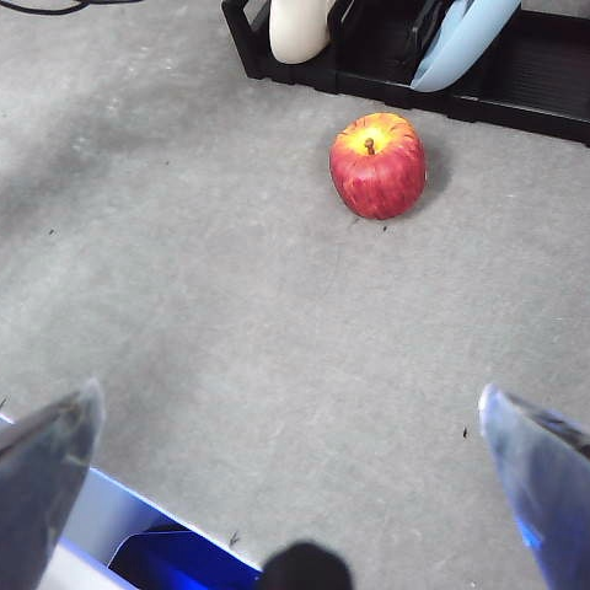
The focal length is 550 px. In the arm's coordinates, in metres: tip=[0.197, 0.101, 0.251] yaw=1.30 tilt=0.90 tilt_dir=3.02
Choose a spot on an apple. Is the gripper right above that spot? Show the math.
Apple: pixel (379, 165)
Spot straight below the gripper: (361, 527)
Error right in the picture ≈ 0.029 m
Error up in the picture ≈ 0.222 m
Picture right, in the arm's axes = (cos(yaw), sin(yaw)) = (cos(1.30), sin(1.30)) = (0.267, 0.964)
Picture up, in the arm's axes = (-sin(yaw), cos(yaw)) = (-0.964, 0.267)
Move = error right * picture right + error up * picture up = 0.029 * (0.267, 0.964) + 0.222 * (-0.964, 0.267) = (-0.206, 0.087) m
New position = tip + move = (0.197, 0.101) + (-0.206, 0.087) = (-0.009, 0.188) m
Distance to move = sqrt((-0.206)^2 + 0.087^2) = 0.224 m
Lined up (within 0.02 m)? 0.224 >= 0.02, so no
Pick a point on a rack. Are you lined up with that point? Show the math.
Rack: pixel (532, 73)
Spot straight below the gripper: (361, 527)
Error right in the picture ≈ 0.160 m
Error up in the picture ≈ 0.341 m
Picture right, in the arm's axes = (cos(yaw), sin(yaw)) = (cos(1.30), sin(1.30)) = (0.267, 0.964)
Picture up, in the arm's axes = (-sin(yaw), cos(yaw)) = (-0.964, 0.267)
Move = error right * picture right + error up * picture up = 0.160 * (0.267, 0.964) + 0.341 * (-0.964, 0.267) = (-0.286, 0.245) m
New position = tip + move = (0.197, 0.101) + (-0.286, 0.245) = (-0.089, 0.346) m
Distance to move = sqrt((-0.286)^2 + 0.245^2) = 0.377 m
Lined up (within 0.02 m)? 0.377 >= 0.02, so no
